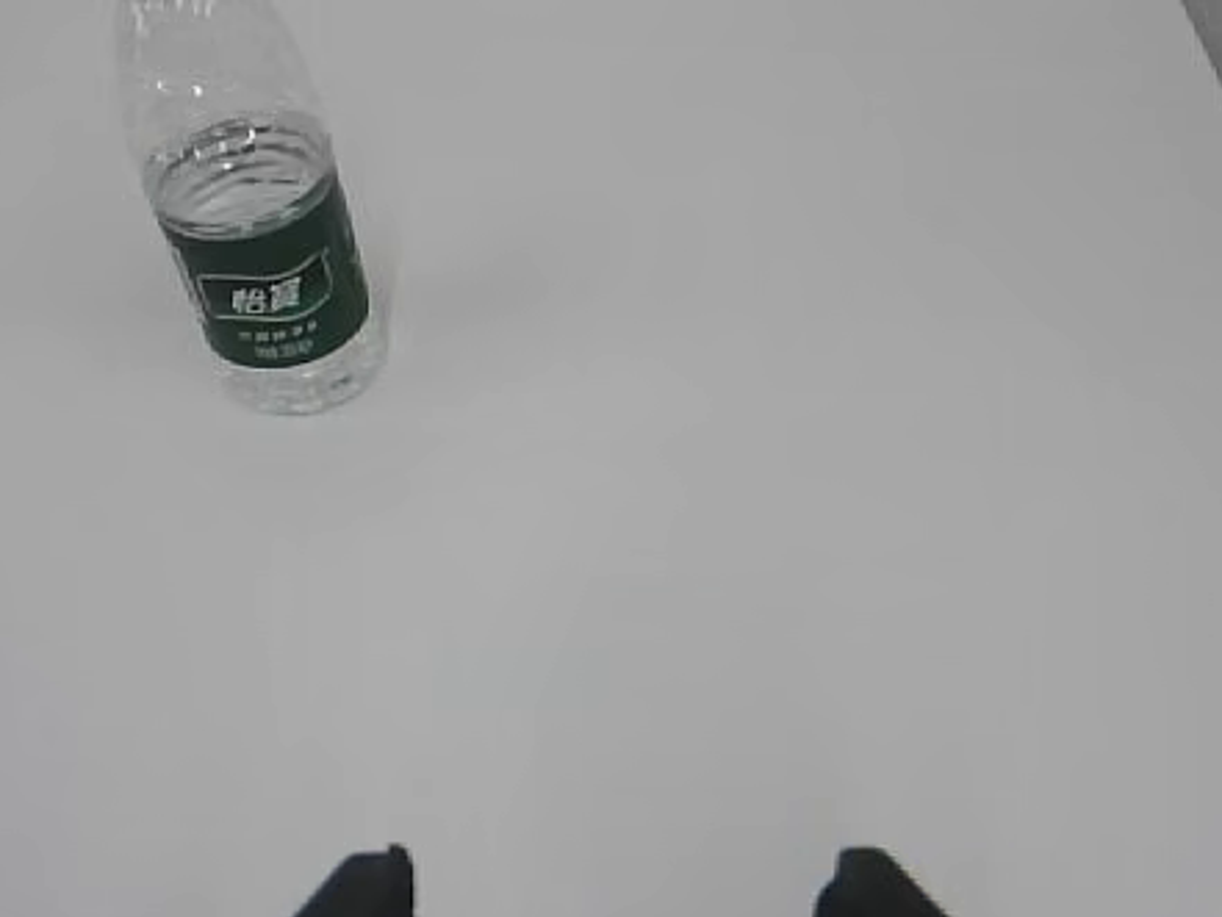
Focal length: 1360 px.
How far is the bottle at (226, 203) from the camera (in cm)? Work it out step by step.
Actual span ≈ 5.8 cm
Edge pixels: (159, 229), (335, 161)
Span in pixels = sqrt((335 - 159)^2 + (229 - 161)^2) = 189 px
Distance from the camera = focal length * actual span / span in pixels = 1360 * 5.8 / 189 = 41.7 cm
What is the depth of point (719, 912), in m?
0.358
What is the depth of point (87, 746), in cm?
39.6
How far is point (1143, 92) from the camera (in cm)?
57.8
